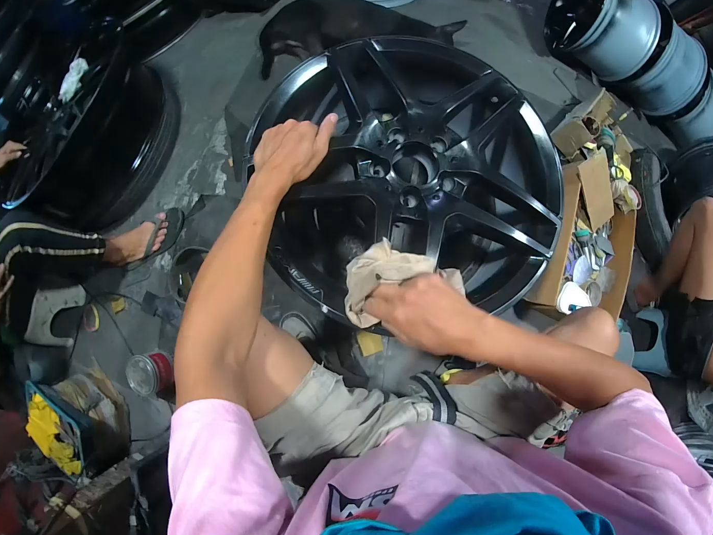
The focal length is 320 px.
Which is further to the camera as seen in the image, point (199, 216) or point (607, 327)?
point (199, 216)

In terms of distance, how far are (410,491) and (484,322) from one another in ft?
0.658

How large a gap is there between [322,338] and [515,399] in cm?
47.5

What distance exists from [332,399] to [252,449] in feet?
0.634

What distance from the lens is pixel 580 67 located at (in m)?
0.941

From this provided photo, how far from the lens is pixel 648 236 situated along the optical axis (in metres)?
0.835

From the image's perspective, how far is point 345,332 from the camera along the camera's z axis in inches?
30.26

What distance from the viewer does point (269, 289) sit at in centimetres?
79.7

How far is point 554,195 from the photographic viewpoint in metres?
0.449

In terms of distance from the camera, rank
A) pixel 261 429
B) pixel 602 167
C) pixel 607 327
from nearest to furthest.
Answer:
1. pixel 261 429
2. pixel 607 327
3. pixel 602 167

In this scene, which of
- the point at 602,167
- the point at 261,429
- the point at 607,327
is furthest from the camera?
the point at 602,167

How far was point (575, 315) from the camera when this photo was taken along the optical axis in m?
0.420

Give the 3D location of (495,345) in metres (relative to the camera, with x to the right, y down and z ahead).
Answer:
(0.152, 0.085, 0.316)

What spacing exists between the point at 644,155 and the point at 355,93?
1118 mm

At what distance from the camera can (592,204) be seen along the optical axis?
2.422 ft

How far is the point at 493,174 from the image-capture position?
18.72 inches

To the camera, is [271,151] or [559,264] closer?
[271,151]

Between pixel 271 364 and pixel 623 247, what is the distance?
1009mm

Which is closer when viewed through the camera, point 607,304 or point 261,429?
point 261,429

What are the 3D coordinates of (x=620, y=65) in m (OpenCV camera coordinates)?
(1.034, -0.876, 0.749)

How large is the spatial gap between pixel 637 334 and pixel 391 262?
109.9 centimetres

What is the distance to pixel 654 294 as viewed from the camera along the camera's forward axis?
0.774 metres

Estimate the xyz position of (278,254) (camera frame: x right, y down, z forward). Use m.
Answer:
(-0.105, -0.017, 0.414)
